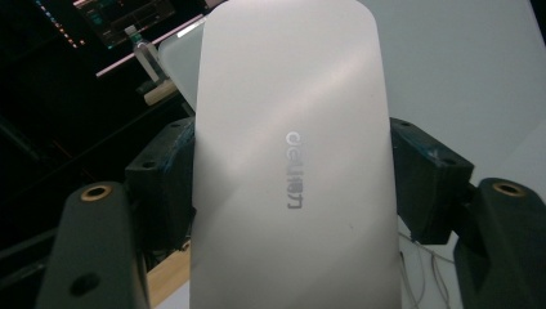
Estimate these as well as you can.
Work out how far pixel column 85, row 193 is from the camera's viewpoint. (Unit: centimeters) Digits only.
7.0

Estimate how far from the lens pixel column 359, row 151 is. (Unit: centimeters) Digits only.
8.9

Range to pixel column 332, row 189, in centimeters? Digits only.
8.7

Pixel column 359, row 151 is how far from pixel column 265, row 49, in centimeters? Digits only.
4.6

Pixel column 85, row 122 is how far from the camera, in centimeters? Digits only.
156.8

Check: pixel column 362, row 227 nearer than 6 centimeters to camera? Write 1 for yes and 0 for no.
0

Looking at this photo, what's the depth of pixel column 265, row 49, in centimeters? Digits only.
9.4

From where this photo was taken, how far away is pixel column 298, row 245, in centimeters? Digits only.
8.5

